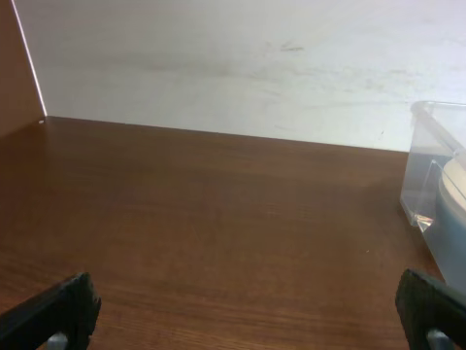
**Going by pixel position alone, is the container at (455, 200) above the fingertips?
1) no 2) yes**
2

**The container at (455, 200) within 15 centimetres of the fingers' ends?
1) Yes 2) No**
2

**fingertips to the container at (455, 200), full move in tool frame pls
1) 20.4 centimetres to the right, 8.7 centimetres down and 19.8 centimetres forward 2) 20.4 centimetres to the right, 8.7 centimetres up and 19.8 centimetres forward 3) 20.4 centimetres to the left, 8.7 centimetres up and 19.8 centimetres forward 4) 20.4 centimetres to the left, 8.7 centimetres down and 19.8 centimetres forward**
1

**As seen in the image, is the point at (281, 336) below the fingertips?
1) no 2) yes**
2

